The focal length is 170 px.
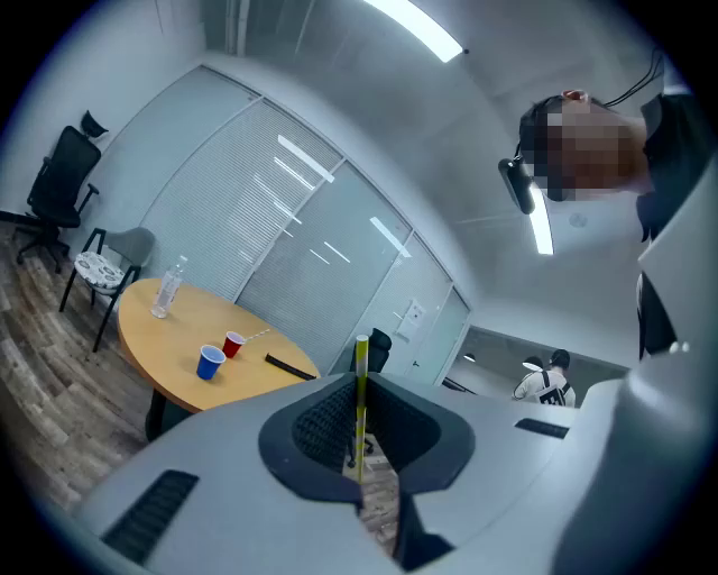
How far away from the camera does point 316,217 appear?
1.420 m

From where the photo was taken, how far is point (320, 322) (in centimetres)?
153.7

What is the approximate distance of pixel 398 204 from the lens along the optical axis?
1.805 metres

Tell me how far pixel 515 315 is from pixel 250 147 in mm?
4087

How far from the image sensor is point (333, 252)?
5.008ft

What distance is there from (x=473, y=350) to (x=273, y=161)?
23.323 ft

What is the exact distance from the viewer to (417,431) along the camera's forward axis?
63 mm

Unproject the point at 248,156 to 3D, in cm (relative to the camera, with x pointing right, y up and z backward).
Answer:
(-93.9, 112.7, -107.9)

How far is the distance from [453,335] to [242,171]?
3.458 m

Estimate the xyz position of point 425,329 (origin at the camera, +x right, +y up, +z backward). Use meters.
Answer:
(0.924, -0.569, -2.201)

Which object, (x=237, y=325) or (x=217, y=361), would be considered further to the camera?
(x=237, y=325)

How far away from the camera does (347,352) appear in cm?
169.0

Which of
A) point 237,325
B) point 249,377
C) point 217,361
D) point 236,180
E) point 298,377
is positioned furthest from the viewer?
point 236,180

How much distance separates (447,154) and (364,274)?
2.050m

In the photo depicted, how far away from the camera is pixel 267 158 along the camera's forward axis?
115.6 cm

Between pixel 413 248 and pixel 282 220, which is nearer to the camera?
pixel 282 220

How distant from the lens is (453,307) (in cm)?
247.1

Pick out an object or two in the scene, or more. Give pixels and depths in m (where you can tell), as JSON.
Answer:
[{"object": "flat black bar", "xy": [291, 368], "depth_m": 0.717}, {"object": "person", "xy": [544, 380]}, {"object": "clear bottle", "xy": [168, 285]}, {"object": "red cup", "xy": [236, 344], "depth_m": 0.515}, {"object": "straw", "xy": [360, 393], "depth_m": 0.102}, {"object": "round wooden table", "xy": [156, 336]}]
